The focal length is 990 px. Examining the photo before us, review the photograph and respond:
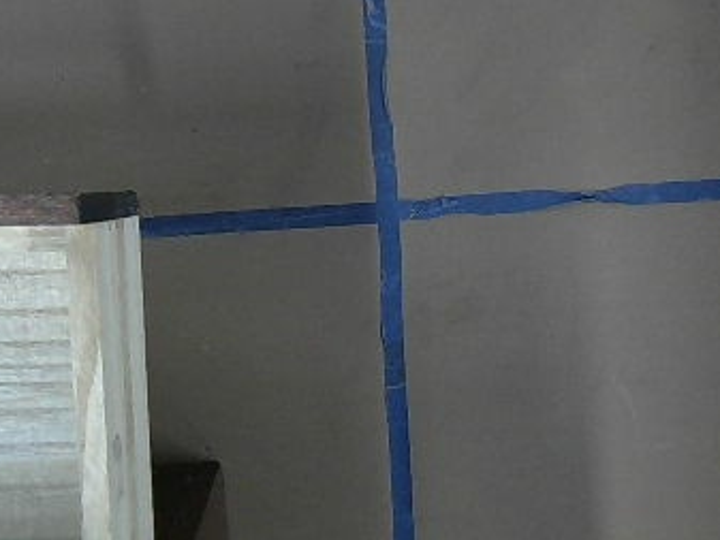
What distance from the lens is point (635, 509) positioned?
49.0cm

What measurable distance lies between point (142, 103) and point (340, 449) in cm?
18.8

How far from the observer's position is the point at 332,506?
485 mm

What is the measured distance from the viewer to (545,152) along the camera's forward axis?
46.1 cm

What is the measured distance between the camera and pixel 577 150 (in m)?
0.46

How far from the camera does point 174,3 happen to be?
0.45 meters

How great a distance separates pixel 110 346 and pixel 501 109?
0.23 m

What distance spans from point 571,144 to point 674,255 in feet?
0.24

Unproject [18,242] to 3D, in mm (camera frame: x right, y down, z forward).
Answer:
(-98, -8, 286)

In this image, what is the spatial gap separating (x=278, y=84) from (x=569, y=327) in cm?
17.8

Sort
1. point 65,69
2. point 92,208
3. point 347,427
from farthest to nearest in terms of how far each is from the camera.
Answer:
point 347,427
point 65,69
point 92,208

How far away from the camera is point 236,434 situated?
1.569 feet

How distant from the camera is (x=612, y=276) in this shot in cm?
47.1

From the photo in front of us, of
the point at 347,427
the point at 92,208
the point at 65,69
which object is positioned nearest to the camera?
the point at 92,208

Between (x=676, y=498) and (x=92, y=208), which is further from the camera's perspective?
(x=676, y=498)

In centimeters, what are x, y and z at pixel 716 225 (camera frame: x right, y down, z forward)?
(16.7, -2.1, 46.9)

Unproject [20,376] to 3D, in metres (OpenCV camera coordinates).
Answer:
(-0.119, 0.038, 0.346)

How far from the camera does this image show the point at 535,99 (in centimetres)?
45.8

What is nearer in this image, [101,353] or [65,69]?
[101,353]

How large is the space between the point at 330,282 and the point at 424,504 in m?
0.12

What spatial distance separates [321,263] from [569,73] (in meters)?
0.14

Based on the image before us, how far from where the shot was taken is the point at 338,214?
0.46 meters

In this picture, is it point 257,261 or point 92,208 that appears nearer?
point 92,208
